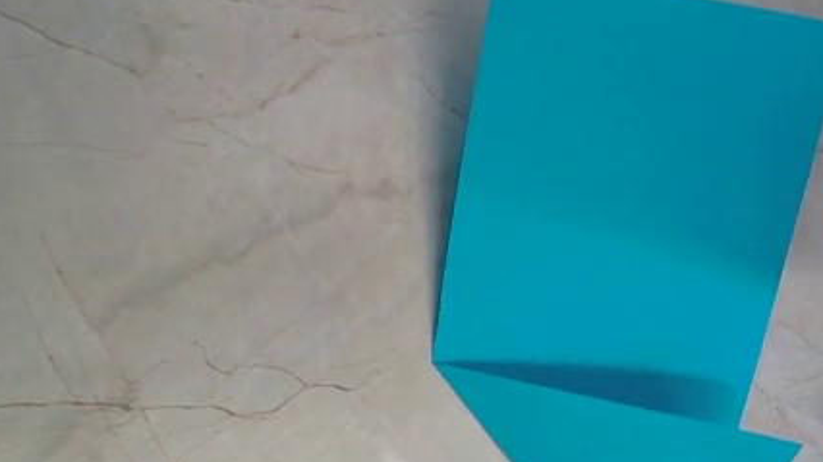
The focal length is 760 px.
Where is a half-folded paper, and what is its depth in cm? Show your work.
Position in the image: (623, 234)
Endpoints: (448, 238), (777, 291)
Span in pixels = √((777 − 448)² + (291 − 238)²) = 333 px
True span ≈ 8.9 cm
Depth = focal length × true span / span in pixels = 760 × 8.9 / 333 = 20.3 cm
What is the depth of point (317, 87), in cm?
17.5
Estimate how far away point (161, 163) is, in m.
0.16
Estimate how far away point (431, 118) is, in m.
0.19
